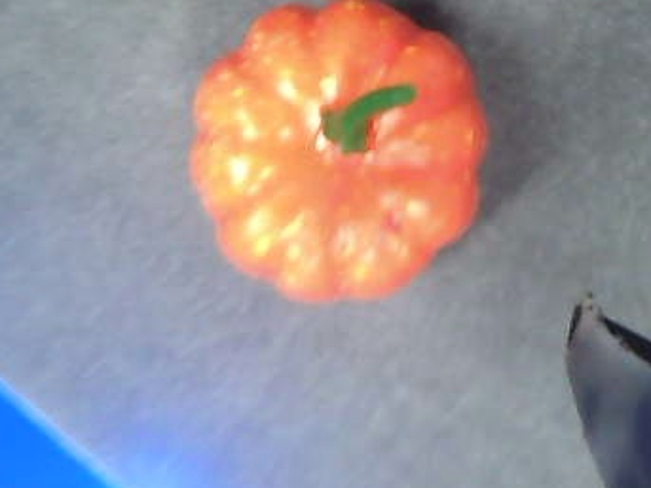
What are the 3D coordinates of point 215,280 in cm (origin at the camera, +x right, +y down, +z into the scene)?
(-3.5, 1.2, 27.4)

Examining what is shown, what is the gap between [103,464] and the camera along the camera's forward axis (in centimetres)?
28.4

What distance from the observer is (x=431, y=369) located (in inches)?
10.46

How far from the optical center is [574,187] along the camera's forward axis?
25.5cm

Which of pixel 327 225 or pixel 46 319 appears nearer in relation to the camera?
pixel 327 225

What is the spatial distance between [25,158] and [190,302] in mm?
74

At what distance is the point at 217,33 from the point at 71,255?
8.8 cm

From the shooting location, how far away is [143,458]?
0.923ft

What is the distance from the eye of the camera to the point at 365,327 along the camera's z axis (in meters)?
0.268

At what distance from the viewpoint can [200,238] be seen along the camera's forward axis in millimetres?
274

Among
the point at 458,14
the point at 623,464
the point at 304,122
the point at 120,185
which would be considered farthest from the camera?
the point at 120,185

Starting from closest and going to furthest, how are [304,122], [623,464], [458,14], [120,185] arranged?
[623,464], [304,122], [458,14], [120,185]

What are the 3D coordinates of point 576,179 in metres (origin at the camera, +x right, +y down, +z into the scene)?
(0.073, -0.019, 0.255)

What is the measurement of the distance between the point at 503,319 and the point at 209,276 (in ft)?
0.300

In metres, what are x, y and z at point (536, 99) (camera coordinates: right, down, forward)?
(0.062, -0.043, 0.255)

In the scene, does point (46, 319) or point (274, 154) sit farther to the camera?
point (46, 319)

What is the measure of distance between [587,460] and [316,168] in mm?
122

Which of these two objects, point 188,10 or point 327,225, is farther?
point 188,10

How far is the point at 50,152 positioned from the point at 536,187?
15.6cm

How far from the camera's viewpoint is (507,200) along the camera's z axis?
0.848ft

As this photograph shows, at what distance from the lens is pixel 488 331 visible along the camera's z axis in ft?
0.860

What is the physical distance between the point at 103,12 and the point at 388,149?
121 mm

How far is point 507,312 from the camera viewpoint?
26.1 centimetres
